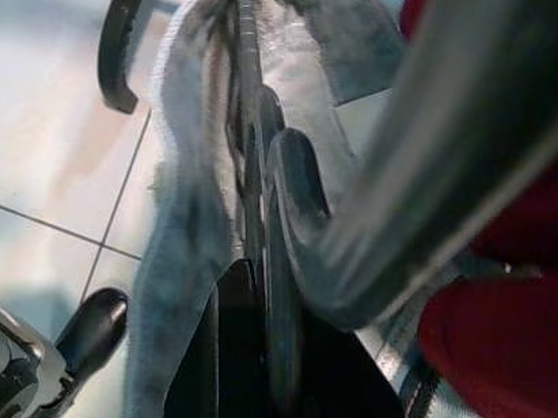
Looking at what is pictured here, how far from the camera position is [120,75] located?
23.08 inches

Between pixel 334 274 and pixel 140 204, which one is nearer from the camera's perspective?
pixel 334 274

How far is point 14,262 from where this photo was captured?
65.6cm

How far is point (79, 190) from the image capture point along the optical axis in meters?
0.663

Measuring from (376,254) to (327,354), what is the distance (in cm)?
1.6

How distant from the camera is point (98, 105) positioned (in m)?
0.669

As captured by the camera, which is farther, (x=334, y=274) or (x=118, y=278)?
(x=118, y=278)

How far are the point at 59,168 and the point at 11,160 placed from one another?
0.065 m

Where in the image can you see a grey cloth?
(193,181)

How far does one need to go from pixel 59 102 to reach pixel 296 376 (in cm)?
68.2

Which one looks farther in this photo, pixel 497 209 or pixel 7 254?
pixel 7 254

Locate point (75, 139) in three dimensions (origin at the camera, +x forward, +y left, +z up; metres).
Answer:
(0.666, 0.261, 0.090)

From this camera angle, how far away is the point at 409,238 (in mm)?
63

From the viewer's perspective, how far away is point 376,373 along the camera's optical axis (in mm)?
73

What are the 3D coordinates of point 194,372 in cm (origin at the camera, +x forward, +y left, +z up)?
(7.0, 1.1, -2.1)

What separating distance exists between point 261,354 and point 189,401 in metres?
0.011

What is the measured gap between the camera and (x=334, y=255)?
70 mm

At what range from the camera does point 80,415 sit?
2.123 feet
